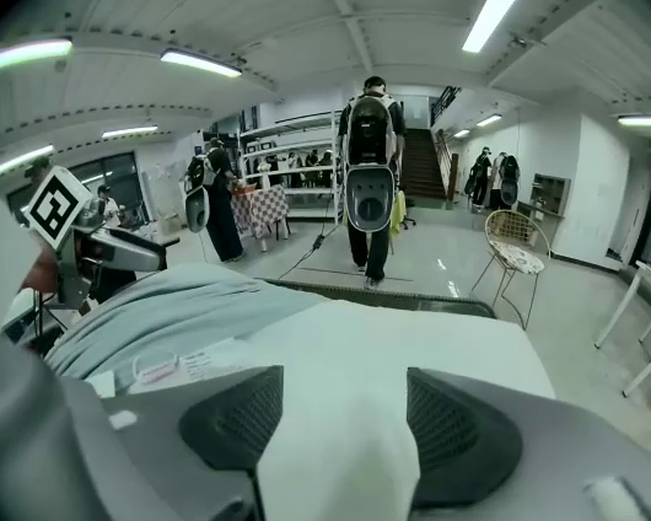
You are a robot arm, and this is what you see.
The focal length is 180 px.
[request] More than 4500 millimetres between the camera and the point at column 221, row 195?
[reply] No
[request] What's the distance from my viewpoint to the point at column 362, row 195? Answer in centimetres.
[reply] Estimated at 125.3 centimetres.
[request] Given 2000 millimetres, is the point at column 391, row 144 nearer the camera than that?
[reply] Yes
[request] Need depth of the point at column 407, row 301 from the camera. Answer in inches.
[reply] Estimated at 14.6 inches.
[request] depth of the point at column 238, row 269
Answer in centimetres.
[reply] Close to 208.0 centimetres.
